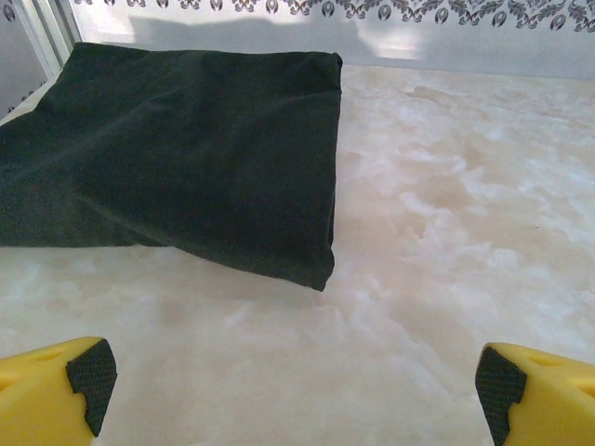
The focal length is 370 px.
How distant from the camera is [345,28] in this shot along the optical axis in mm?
395

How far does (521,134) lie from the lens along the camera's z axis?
30.3 centimetres

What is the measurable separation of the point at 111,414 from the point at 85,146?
0.443 feet

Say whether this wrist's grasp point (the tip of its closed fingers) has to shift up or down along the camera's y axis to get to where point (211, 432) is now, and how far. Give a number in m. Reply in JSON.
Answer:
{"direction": "down", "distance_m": 0.049}

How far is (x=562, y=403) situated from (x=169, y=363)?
0.147 meters

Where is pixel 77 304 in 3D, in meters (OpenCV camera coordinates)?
(-0.109, 0.040, 0.184)

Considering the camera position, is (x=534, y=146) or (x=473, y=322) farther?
(x=534, y=146)

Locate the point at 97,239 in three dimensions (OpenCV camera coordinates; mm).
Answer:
(-103, 7, 193)

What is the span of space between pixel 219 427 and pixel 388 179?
0.612 ft

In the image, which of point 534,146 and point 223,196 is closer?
point 223,196

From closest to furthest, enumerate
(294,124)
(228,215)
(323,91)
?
1. (228,215)
2. (294,124)
3. (323,91)

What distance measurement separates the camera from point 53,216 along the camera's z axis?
176 mm

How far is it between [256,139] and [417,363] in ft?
0.491

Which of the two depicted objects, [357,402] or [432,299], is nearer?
[357,402]

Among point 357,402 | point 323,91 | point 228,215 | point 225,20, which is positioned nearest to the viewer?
point 357,402

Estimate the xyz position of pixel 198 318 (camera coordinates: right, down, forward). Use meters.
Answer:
(-0.046, 0.046, 0.181)

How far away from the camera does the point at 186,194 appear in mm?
182

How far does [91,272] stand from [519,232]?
25.2 centimetres

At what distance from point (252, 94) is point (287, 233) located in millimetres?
132

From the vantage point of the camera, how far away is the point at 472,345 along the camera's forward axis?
0.174m

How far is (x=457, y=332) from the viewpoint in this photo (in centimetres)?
17.8

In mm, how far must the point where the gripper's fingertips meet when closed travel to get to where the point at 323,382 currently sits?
76

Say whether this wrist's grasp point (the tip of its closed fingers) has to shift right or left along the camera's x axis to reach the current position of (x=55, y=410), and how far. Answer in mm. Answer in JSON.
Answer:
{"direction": "left", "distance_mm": 48}

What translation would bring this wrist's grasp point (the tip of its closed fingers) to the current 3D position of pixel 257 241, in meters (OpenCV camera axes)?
(-0.017, -0.027, 0.079)

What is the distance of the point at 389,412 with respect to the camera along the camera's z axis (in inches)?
5.99

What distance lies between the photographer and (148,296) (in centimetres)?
18.9

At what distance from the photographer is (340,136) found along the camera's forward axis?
0.295 meters
